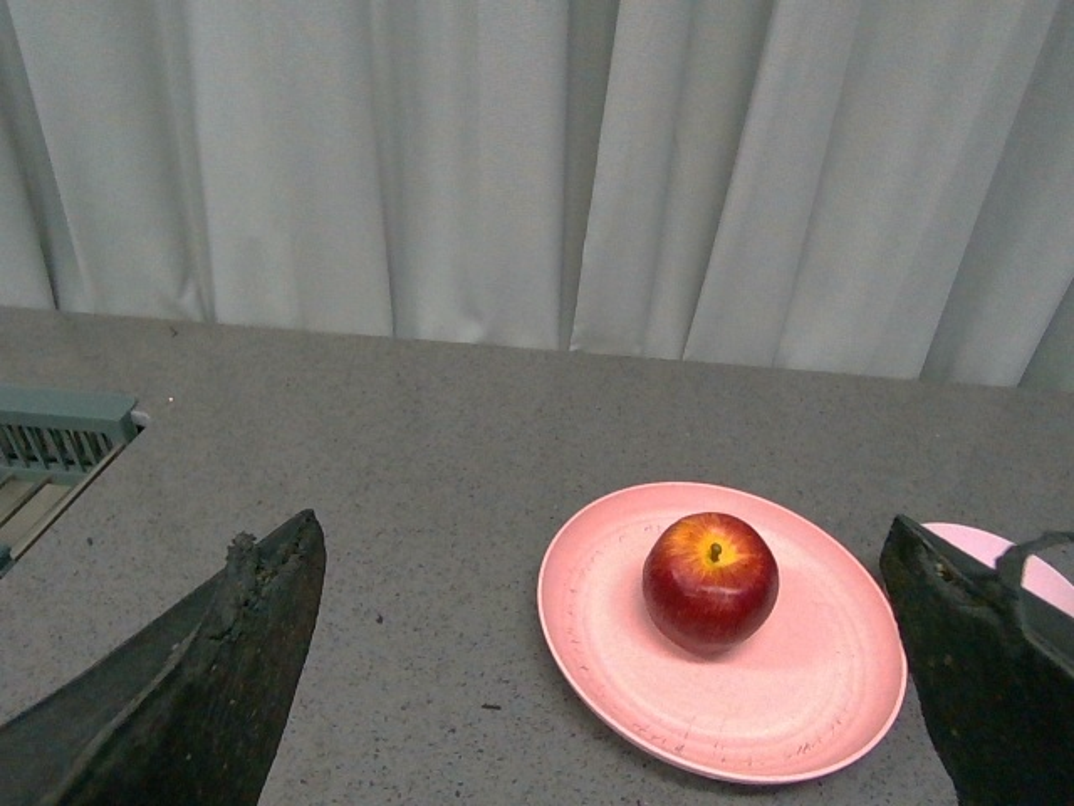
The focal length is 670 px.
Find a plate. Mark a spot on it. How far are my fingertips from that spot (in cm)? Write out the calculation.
Where the fingertips would meet: pixel (604, 534), depth ≈ 10.2 cm
Plate: pixel (802, 697), depth ≈ 39.1 cm
Ahead = object depth − fingertip depth = 39.1 − 10.2 = 28.9 cm
Right of the fingertips ≈ 14.7 cm
Down from the fingertips ≈ 14.9 cm
Straight-line distance = √(ahead² + right² + down²) = √(28.9² + 14.7² + 14.9²) = 35.7 cm
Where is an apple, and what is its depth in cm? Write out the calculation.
Location: (710, 575)
Opposite edges: (660, 630), (758, 533)
Size in the image = √((758 − 660)² + (630 − 533)²) = 138 px
Actual size ≈ 8.2 cm
Depth = focal length × actual size ÷ size in the image = 670 × 8.2 ÷ 138 = 39.8 cm
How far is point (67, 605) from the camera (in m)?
0.427
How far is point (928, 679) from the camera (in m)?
0.088
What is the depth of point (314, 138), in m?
0.644
